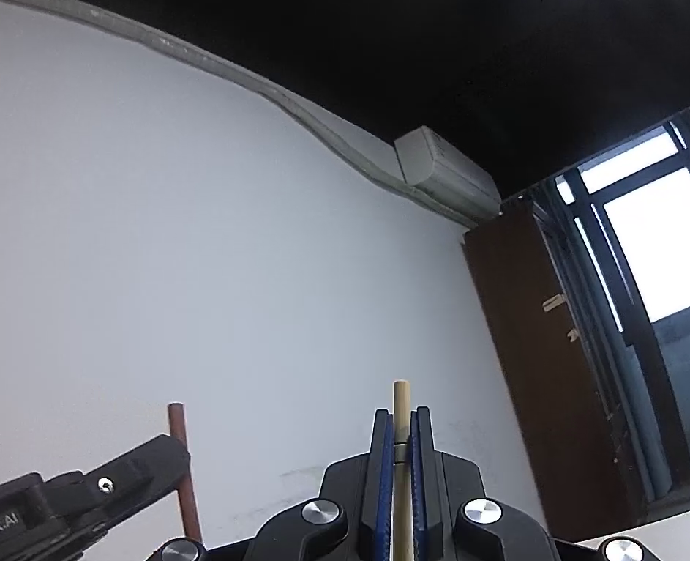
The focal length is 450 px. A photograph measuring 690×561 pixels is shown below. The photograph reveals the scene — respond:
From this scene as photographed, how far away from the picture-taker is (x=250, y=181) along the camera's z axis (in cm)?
134.1

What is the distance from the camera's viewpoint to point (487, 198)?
2484 millimetres

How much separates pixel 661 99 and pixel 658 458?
7.709 ft

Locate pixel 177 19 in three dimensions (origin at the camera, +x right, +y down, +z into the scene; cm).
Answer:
(-61.4, -91.3, 130.6)

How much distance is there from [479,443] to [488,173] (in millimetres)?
1676

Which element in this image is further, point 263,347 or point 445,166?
point 445,166

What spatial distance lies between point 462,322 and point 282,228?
101.4 cm

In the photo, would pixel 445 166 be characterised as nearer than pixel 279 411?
No

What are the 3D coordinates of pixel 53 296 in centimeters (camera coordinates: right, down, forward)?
(-59.1, 1.7, 76.5)

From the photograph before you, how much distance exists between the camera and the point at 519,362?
2.041 meters

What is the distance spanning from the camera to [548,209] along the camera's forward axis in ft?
9.371

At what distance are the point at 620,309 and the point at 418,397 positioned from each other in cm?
188.9

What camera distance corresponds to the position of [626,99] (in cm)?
219.8

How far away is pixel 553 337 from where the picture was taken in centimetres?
194.0

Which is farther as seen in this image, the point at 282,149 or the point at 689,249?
the point at 689,249

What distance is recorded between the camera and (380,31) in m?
1.691

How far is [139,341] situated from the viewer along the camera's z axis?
0.879 metres

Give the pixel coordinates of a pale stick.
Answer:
[401, 403]
